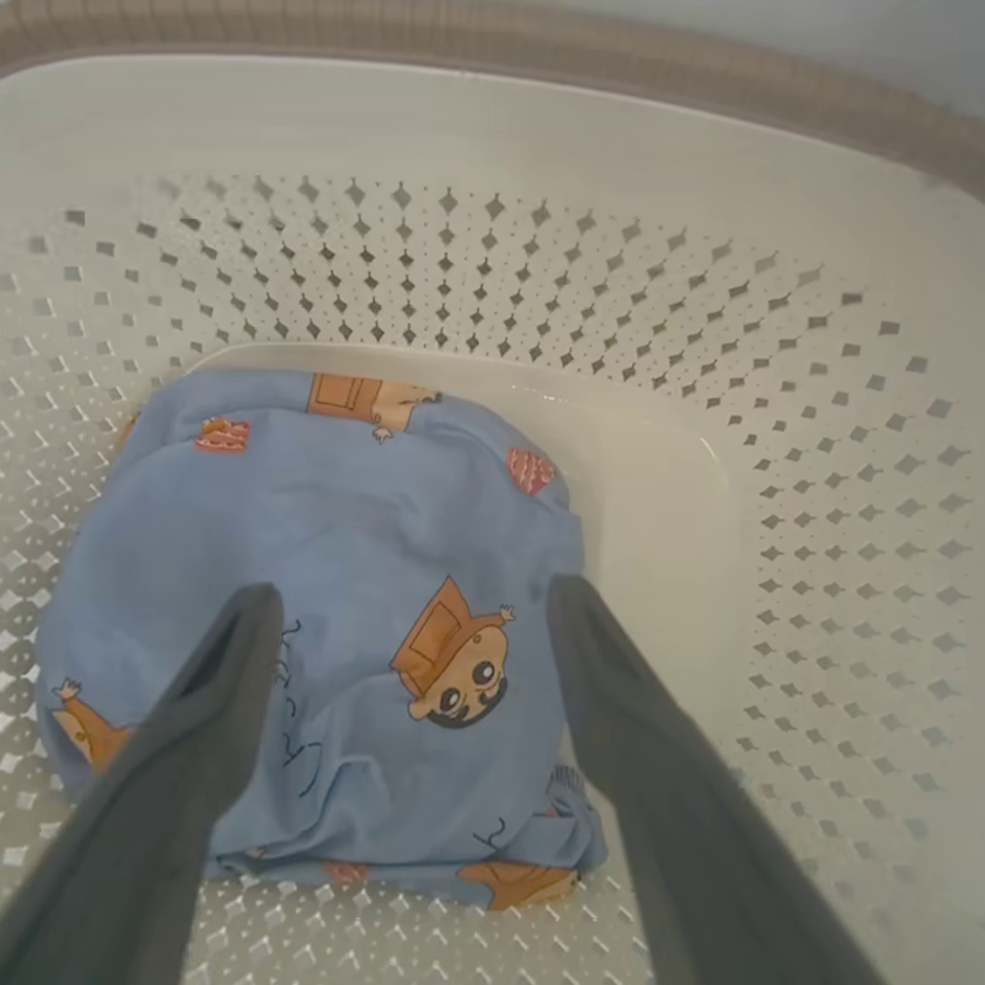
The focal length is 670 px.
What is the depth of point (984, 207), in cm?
12.4
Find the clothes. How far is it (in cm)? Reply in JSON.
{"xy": [327, 535], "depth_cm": 19.8}
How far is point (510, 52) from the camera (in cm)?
12.1
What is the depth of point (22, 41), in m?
0.119
